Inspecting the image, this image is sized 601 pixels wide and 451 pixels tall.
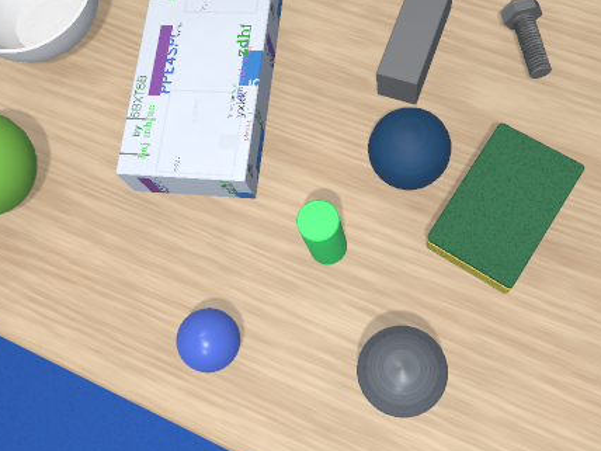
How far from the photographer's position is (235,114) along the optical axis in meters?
0.488

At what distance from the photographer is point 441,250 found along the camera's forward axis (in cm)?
46.3

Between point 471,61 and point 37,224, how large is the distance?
1.154ft

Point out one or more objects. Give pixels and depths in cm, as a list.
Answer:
- ball [208,340]: 44.3 cm
- cylinder [322,231]: 42.7 cm

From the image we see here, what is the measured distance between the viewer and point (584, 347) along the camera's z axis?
450mm

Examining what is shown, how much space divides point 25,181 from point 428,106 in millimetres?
300

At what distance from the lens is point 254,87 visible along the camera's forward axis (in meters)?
0.492

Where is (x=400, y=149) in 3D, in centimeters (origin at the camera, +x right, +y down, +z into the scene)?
(6.5, -4.9, 44.8)

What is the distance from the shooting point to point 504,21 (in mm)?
508

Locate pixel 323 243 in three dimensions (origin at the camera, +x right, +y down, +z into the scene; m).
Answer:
(0.015, 0.011, 0.433)

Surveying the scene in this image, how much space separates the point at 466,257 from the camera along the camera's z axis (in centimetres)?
45.1

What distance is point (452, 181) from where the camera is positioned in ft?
1.618

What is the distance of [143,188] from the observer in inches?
20.36
